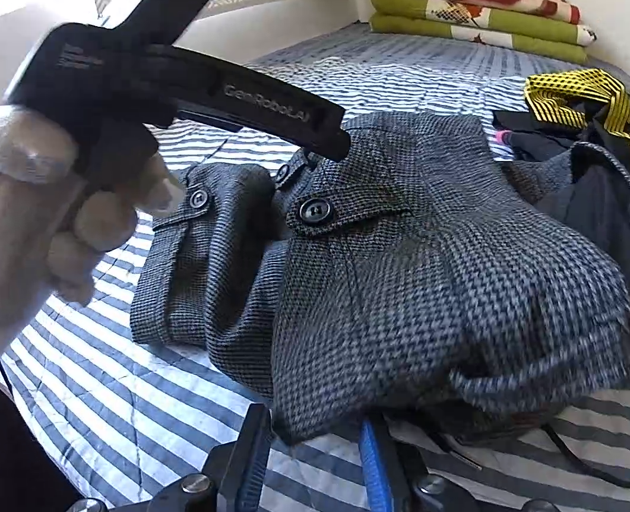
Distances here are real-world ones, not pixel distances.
**Question:** How long would a straight line from point (x=10, y=185) to point (x=58, y=345) be? Round it. Write numbers in words.
**Answer:** Twenty-six centimetres.

**Question:** How long would a straight line from point (x=243, y=31) to point (x=67, y=356) be? Round it. Write numbers in words.
**Answer:** One hundred sixteen centimetres.

**Question:** How long would a straight line from point (x=298, y=54) to point (x=331, y=7) be? Round it. Write numbers in words.
**Answer:** Sixty-five centimetres.

**Question:** Depth estimate for point (x=243, y=31), please. Round it. Write numbers in words.
**Answer:** One hundred five centimetres.

**Question:** Let me know the depth of point (x=298, y=54). Round it. Write numbers in words.
**Answer:** One hundred twelve centimetres.

**Question:** distance camera point (x=67, y=356)
Round it. Write numbers in words.
**Answer:** Twenty-five centimetres.

**Question:** Tell me the distance between the camera and point (x=58, y=345). Round it. Write numbers in words.
**Answer:** Twenty-six centimetres.

**Question:** Checking: how far is point (x=386, y=95) from my camera right now? Round it. Write numbers in words.
**Answer:** Sixty-two centimetres.

